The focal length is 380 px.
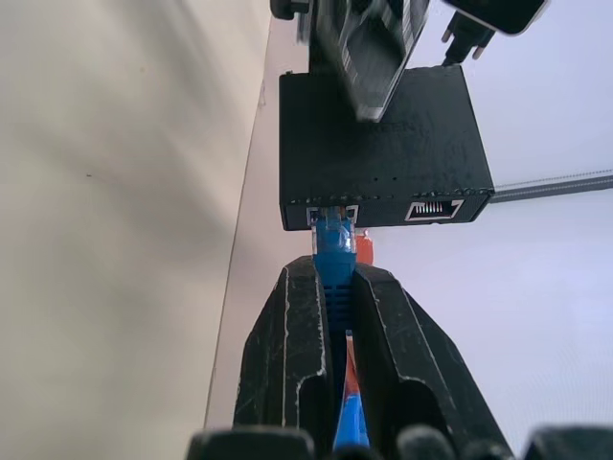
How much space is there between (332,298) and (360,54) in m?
0.06

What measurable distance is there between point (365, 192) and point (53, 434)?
0.12 metres

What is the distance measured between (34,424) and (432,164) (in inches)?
5.60

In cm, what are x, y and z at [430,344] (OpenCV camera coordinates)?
(2.2, 1.9, 6.4)

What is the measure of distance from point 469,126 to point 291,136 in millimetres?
51

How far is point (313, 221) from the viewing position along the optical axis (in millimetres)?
102

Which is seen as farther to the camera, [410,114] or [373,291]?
[410,114]

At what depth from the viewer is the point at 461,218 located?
0.352 ft

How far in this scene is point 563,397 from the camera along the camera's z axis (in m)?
0.58

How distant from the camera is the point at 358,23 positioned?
0.325ft

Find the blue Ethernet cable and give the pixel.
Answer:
(333, 251)

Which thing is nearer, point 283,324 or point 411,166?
point 283,324

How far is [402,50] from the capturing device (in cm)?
10.1

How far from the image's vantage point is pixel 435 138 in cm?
10.6

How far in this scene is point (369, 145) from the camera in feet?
0.33

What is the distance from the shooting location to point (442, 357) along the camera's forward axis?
62mm

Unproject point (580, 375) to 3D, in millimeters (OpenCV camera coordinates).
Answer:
(436, 229, 589)
